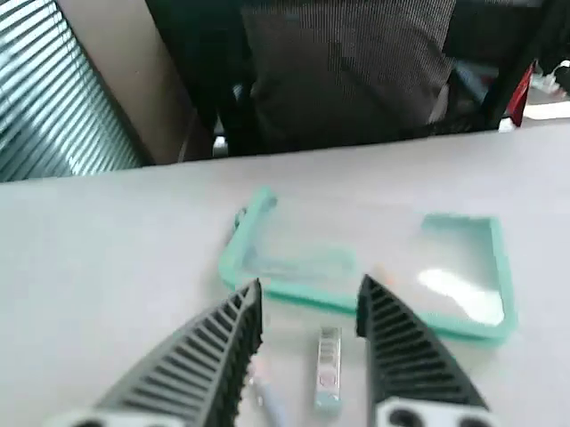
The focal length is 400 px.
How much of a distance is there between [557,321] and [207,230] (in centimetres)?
28.3

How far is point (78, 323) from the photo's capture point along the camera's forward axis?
0.326 meters

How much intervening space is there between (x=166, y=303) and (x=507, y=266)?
0.262 m

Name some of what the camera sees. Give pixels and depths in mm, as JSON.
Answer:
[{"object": "eraser", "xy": [328, 381], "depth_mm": 256}]

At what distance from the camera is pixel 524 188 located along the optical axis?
34.1cm

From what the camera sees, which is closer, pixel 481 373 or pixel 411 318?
pixel 411 318

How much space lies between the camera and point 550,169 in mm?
349

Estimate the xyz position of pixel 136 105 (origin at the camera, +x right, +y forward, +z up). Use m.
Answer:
(-0.403, 1.081, 0.293)

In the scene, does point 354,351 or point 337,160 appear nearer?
point 354,351

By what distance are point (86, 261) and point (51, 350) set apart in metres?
0.088

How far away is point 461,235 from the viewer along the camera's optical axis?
32.4 cm

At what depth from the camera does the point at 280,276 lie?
33.0 centimetres

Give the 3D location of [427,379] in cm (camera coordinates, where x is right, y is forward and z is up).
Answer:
(3.0, 8.7, -3.5)

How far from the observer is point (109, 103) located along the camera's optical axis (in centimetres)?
99.2

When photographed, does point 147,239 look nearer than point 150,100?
Yes

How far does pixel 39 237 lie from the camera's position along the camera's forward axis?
414 mm

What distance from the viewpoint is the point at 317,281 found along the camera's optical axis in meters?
0.319

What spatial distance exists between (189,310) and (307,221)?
0.128 m
